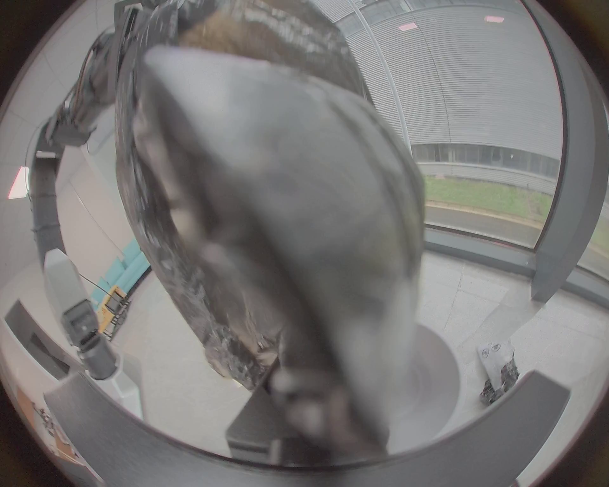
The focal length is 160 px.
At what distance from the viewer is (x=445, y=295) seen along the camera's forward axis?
0.39 m
